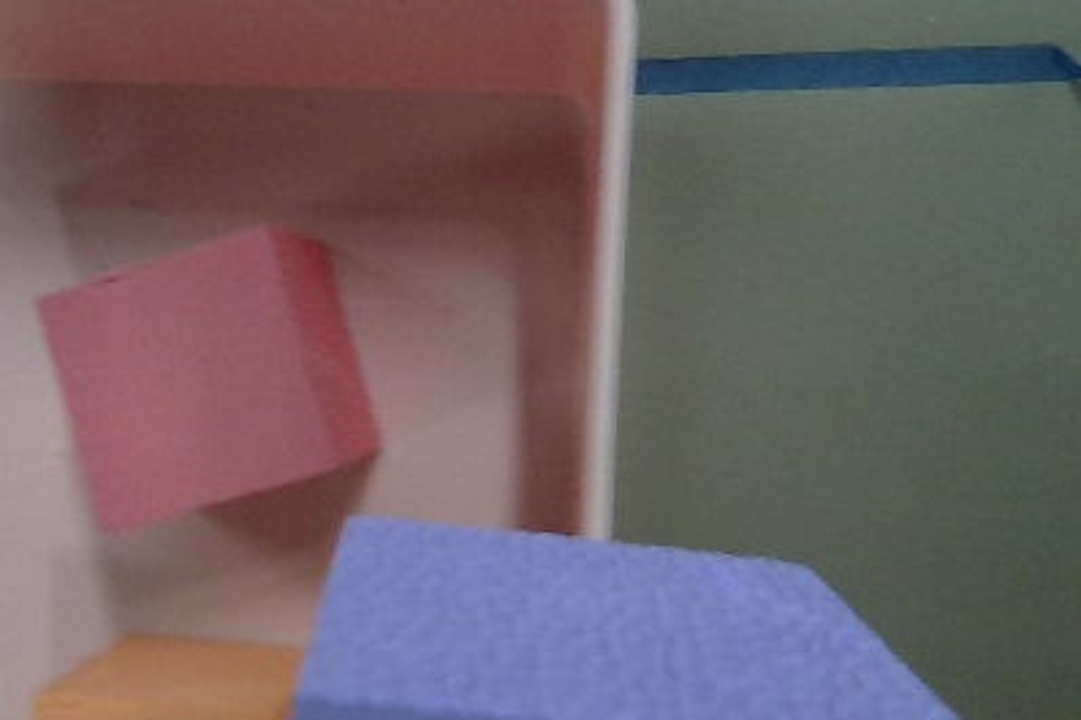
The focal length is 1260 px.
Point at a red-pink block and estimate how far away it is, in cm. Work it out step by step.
Location: (207, 368)
Opposite edges: (68, 414), (350, 332)
Span in pixels = sqrt((350 - 68)^2 + (414 - 332)^2) = 294 px
Real span: about 7.8 cm
Distance = focal length * real span / span in pixels = 1260 * 7.8 / 294 = 33.4 cm
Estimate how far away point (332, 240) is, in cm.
36.2
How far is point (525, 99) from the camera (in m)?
0.35
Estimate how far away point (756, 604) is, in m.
0.17
